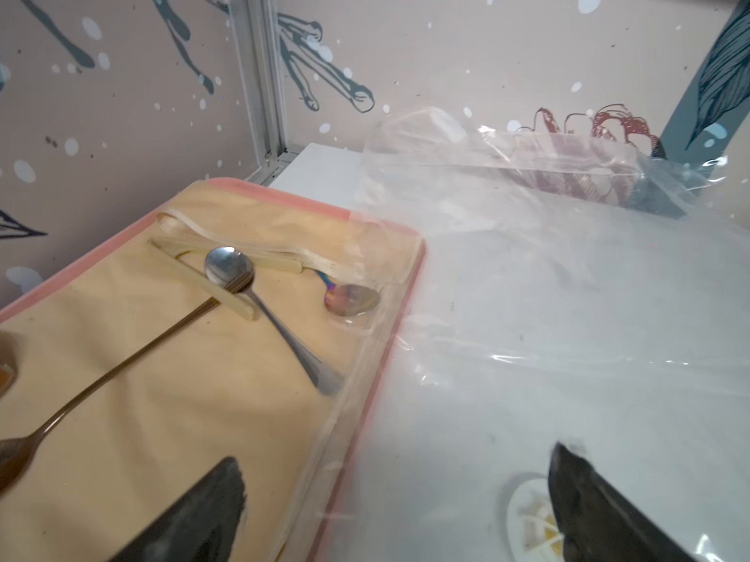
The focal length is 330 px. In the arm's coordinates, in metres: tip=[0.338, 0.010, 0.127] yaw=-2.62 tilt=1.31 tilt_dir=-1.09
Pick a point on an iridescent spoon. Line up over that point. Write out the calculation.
Iridescent spoon: at (349, 299)
Going straight down, the gripper lands at: (371, 555)
Gap right in the image: about -0.029 m
Gap up in the image: about 0.162 m
Image right, in the arm's axes = (cos(yaw), sin(yaw)) = (cos(-2.62), sin(-2.62)) = (-0.867, -0.498)
Image up, in the arm's axes = (-sin(yaw), cos(yaw)) = (0.498, -0.867)
Move = gap right * image right + gap up * image up = -0.029 * (-0.867, -0.498) + 0.162 * (0.498, -0.867) = (0.106, -0.126) m
Goal = tip + move = (0.338, 0.010) + (0.106, -0.126) = (0.444, -0.116) m
Distance to move = sqrt(0.106^2 + (-0.126)^2) = 0.165 m
Lined up before moving (within 0.02 m)? 0.165 >= 0.02, so no
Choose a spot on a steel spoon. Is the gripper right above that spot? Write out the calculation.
Steel spoon: at (226, 260)
Going straight down, the gripper lands at: (371, 555)
Gap right in the image: about -0.137 m
Gap up in the image: about 0.185 m
Image right, in the arm's axes = (cos(yaw), sin(yaw)) = (cos(-2.62), sin(-2.62)) = (-0.867, -0.498)
Image up, in the arm's axes = (-sin(yaw), cos(yaw)) = (0.498, -0.867)
Move = gap right * image right + gap up * image up = -0.137 * (-0.867, -0.498) + 0.185 * (0.498, -0.867) = (0.211, -0.092) m
Goal = tip + move = (0.338, 0.010) + (0.211, -0.092) = (0.549, -0.082) m
Distance to move = sqrt(0.211^2 + (-0.092)^2) = 0.230 m
Lined up (within 0.02 m)? 0.230 >= 0.02, so no
